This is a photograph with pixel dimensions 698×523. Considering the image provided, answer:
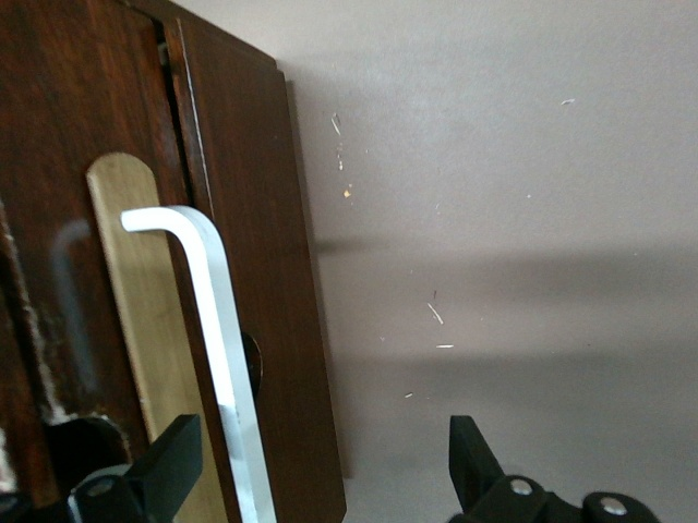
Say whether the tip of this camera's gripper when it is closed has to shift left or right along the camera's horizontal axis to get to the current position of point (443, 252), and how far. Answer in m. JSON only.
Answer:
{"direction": "right", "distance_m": 0.069}

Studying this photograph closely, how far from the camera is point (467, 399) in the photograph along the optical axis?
29.1 centimetres

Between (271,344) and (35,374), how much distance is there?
0.117m

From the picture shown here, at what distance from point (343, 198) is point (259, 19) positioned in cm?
13.0

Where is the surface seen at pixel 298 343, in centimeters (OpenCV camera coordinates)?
(-3.4, 4.8, 26.2)

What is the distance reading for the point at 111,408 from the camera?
0.137 metres

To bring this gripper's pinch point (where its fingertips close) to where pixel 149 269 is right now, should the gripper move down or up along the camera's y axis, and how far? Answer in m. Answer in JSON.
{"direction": "up", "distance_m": 0.061}

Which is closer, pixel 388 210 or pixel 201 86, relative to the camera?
pixel 201 86

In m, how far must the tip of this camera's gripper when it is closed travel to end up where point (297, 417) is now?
0.095

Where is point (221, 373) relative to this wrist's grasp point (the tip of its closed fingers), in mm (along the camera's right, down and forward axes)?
(-35, -25, -17)

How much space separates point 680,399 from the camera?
0.252m

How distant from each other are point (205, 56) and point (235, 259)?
0.303ft

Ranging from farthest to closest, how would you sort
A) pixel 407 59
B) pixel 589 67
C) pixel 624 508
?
pixel 407 59
pixel 589 67
pixel 624 508

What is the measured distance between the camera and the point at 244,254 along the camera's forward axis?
209 mm

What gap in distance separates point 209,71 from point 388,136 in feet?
0.388

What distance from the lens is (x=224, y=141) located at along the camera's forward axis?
197 millimetres

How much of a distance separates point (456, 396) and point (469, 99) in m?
0.194

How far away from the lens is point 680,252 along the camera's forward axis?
235mm

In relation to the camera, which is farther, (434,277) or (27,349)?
(434,277)

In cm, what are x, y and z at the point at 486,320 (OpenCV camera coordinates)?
(8.8, 3.6, 27.5)

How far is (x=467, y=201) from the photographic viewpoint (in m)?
0.263

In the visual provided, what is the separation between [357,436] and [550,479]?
5.41 inches

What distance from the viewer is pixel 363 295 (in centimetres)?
29.7

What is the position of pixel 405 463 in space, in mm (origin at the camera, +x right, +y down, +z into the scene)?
(40, 148, 316)

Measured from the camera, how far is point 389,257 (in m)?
0.285

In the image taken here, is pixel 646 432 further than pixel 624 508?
Yes

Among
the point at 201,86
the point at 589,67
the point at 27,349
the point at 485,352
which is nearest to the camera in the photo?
the point at 27,349
